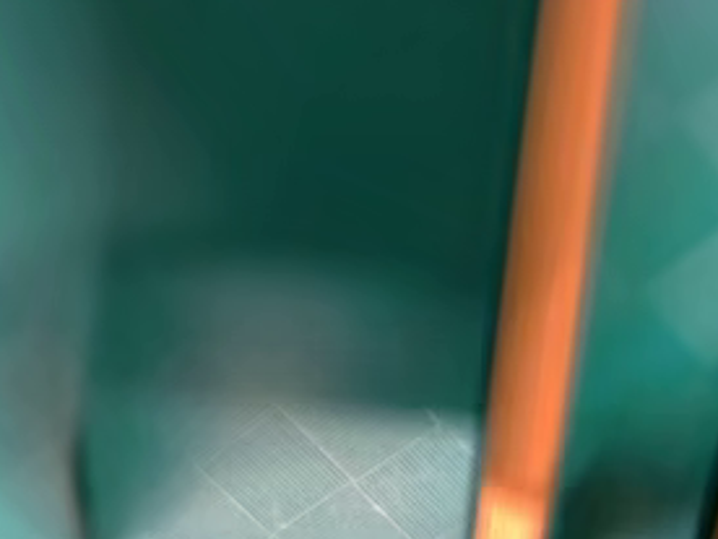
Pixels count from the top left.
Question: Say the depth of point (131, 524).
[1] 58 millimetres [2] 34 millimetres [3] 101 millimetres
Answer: 3

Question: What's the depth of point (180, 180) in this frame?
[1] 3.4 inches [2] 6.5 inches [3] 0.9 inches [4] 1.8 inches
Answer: 1

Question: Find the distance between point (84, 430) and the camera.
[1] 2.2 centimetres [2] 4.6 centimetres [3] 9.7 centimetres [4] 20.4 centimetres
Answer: 3

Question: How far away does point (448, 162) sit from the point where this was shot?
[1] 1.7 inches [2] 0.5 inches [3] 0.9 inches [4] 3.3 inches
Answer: 4

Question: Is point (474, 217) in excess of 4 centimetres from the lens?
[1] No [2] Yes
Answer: 2

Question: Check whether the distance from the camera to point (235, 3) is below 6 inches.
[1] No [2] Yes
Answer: 2

